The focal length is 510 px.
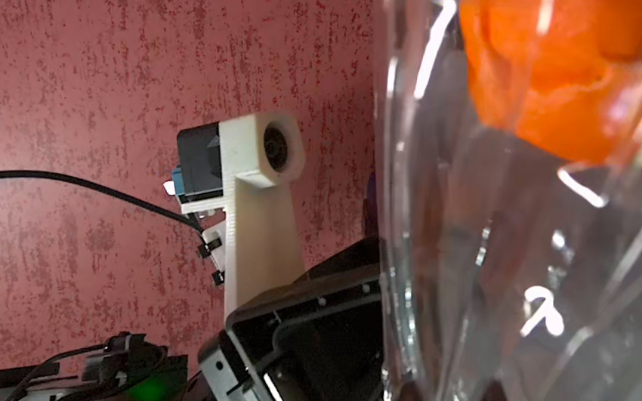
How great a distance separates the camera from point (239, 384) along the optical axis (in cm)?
20.6

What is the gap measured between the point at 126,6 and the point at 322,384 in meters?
0.552

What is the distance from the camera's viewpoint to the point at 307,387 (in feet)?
0.640

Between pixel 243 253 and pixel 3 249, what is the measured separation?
568mm

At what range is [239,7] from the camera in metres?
0.634

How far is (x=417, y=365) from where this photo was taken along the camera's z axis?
15.4 cm

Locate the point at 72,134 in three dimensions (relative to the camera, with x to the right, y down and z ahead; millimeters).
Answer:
(-274, -79, 668)

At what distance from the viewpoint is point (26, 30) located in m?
0.627

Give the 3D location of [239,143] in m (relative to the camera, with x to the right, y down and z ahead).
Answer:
(-0.033, -0.025, 0.240)

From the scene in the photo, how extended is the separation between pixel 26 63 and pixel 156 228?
224 mm

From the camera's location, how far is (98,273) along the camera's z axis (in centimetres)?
72.8

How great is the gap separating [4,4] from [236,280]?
0.537 m

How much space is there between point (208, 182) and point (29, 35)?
0.486 meters

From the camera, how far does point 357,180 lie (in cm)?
72.6

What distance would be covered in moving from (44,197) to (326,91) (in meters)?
0.341

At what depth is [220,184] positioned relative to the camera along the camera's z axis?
0.250 m

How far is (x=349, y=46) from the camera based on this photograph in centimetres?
66.2

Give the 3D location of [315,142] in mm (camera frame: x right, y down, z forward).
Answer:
(-2, -76, 700)
